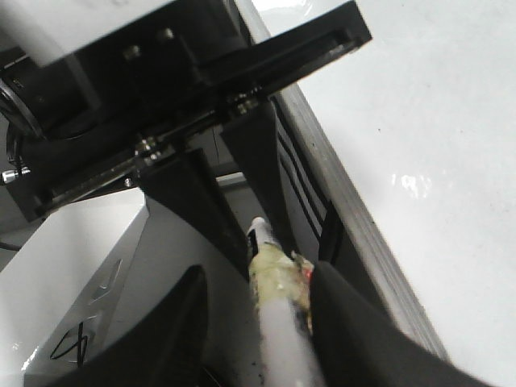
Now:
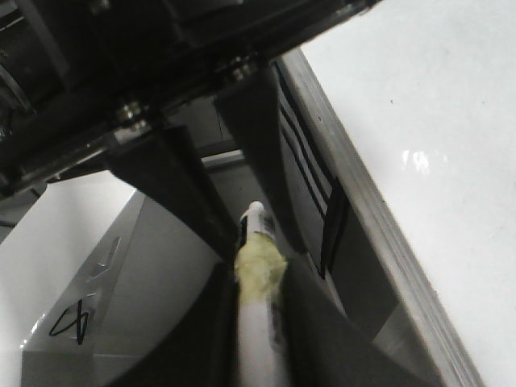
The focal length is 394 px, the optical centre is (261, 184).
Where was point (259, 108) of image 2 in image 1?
[258, 140]
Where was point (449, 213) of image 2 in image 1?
[434, 233]
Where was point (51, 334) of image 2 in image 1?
[51, 357]
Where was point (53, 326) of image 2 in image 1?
[54, 349]
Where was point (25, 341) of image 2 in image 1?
[26, 364]
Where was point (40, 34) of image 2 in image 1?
moved
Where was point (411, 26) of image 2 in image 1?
[396, 61]
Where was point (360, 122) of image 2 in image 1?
[351, 148]
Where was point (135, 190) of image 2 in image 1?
[138, 213]
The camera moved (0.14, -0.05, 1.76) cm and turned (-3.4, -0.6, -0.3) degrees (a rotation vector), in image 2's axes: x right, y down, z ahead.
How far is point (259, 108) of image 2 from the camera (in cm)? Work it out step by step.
Match in image 1: (258, 140)
Lens distortion: small
Corrected for the turn = (258, 140) rotated by (3.4, 0.6, 0.3) degrees = (262, 116)
Disparity in y = 116 - 108 = 8 px, too small to triangulate
Estimated depth: about 13.2 cm
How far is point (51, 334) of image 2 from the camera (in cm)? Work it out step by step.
Match in image 1: (51, 357)
Lens distortion: small
Corrected for the turn = (51, 357) rotated by (3.4, 0.6, 0.3) degrees = (60, 328)
Disparity in x = 60 - 51 = 9 px, too small to triangulate
Estimated depth: about 43.1 cm
